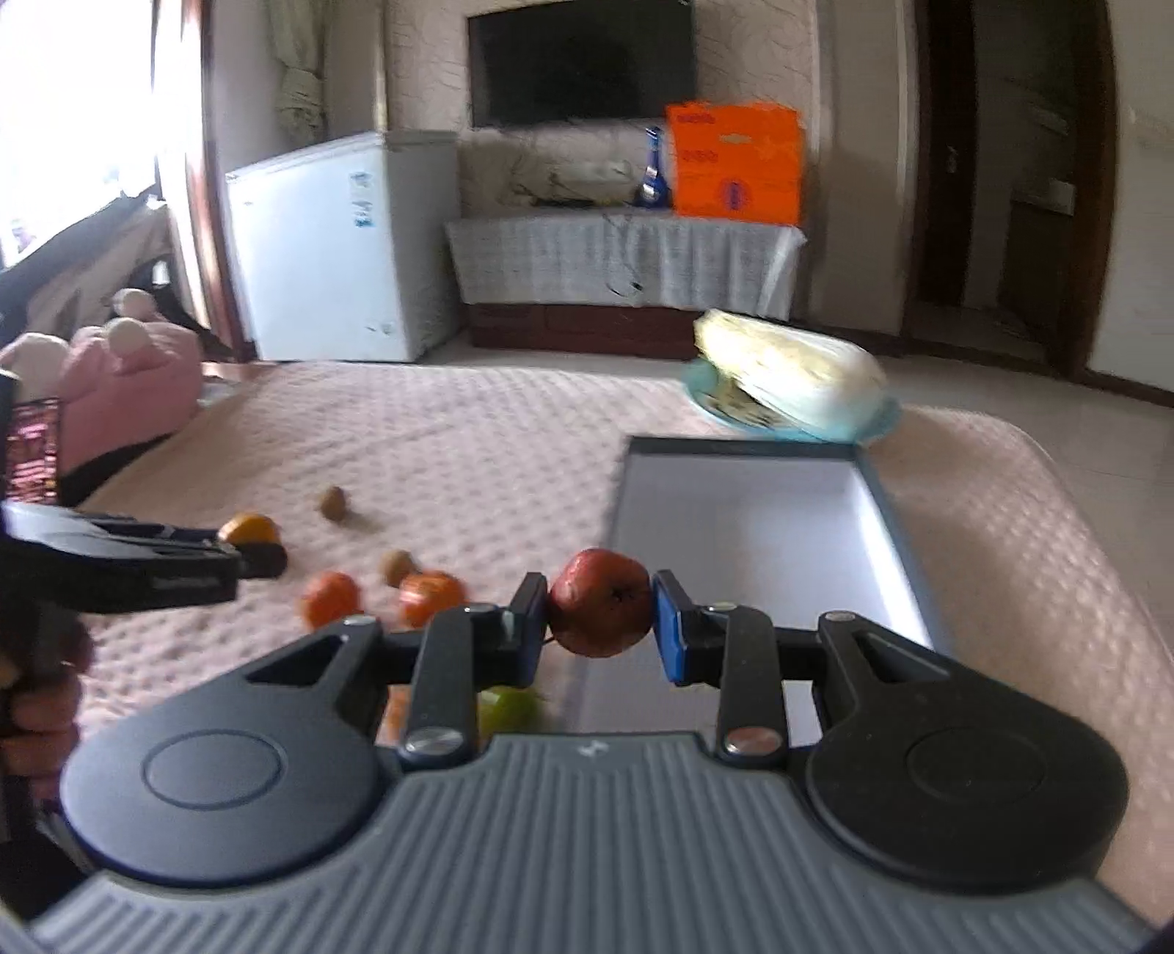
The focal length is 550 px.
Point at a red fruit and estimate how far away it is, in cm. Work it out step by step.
Pixel: (600, 600)
Edge pixels: (600, 548), (600, 657)
Size in the image = 657 - 548 = 109 px
Actual size: about 2.7 cm
Depth = focal length * actual size / size in the image = 550 * 2.7 / 109 = 13.6 cm
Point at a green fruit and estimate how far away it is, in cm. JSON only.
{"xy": [511, 709], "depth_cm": 21.9}
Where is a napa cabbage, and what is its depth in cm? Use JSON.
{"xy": [793, 375], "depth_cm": 43.4}
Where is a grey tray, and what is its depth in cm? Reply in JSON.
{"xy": [764, 514], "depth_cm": 36.6}
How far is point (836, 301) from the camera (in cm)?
195.0
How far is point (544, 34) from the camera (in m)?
1.66
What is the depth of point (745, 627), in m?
0.09
